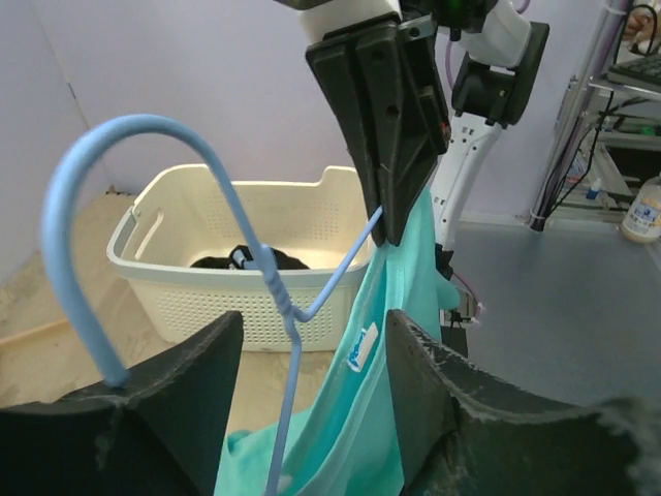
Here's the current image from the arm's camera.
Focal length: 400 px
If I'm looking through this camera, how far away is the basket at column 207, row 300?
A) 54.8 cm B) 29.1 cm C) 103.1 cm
A
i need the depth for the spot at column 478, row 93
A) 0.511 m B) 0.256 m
A
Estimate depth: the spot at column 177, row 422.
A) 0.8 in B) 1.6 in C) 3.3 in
C
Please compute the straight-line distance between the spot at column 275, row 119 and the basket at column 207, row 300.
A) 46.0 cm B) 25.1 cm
A
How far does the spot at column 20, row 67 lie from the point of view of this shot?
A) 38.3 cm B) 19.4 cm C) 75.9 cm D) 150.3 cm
C
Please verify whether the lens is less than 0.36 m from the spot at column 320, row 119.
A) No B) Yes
A
